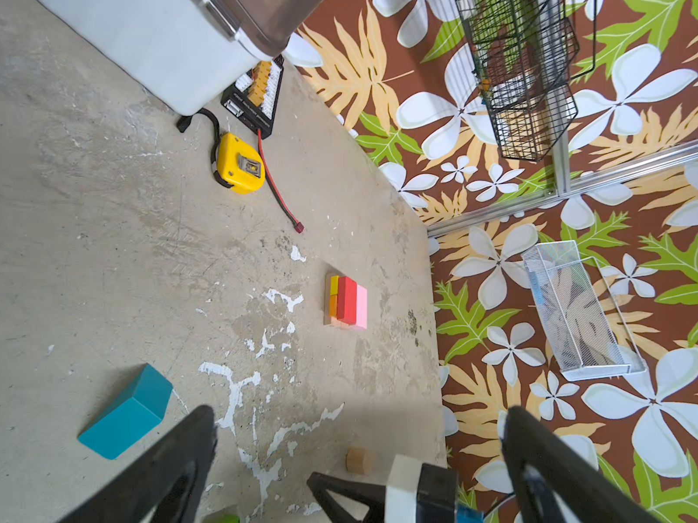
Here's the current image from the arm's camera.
distance from the surface at (510,94) to the surface at (563,44)? No need to be exact.
11 cm
For this photo, is the surface at (517,335) or the small wood disc located at (358,460) closer to the camera?
the small wood disc located at (358,460)
How distant is the small wood disc located at (358,460) from the surface at (290,183)? No need to be exact.
38 cm
Which sits further from the lens, the surface at (290,183) or the surface at (510,94)?
the surface at (510,94)
camera to the surface at (187,470) distance pls
No need to be exact.
8 cm
